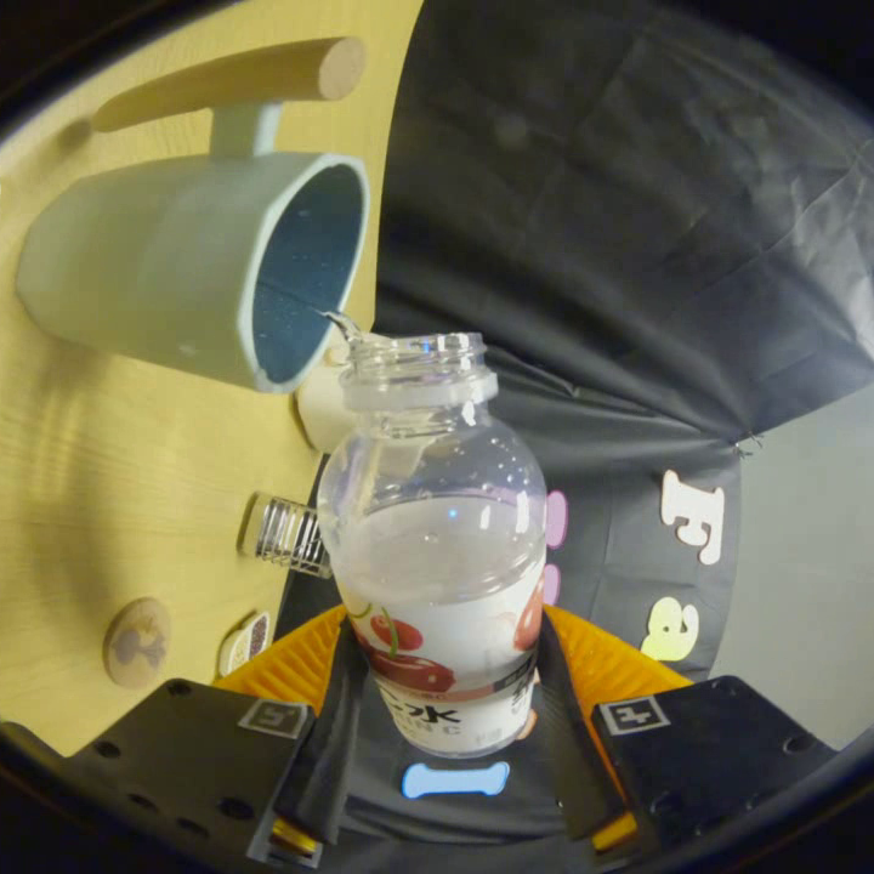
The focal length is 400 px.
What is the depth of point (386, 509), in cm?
9.3
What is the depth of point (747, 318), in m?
0.767
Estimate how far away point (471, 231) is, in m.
0.747
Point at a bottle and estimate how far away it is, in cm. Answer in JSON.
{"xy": [429, 483], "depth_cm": 9.3}
